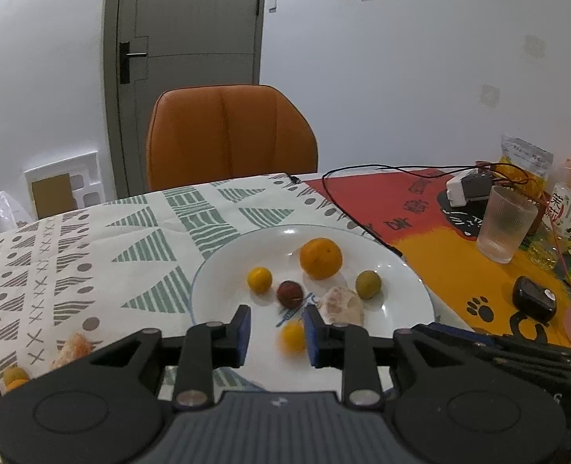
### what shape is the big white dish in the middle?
it's round.

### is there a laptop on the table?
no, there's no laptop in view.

### Give me the range from the camera to the green fruit near (367, 283). Tell me briefly.
About 26.8 centimeters from the camera.

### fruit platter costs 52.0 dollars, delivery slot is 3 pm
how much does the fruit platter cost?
the fruit platter costs 52.0 dollars.

### Compared with the small blurred yellow fruit near (292, 335), is the white plate near (408, 279) farther from the camera?
yes

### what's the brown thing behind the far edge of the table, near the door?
it looks like the back of a brown chair.

### The orange mat near (451, 271) or the surface at (149, 323): which one is farther away from the camera? Answer in a sentence.
The orange mat near (451, 271) is farther.

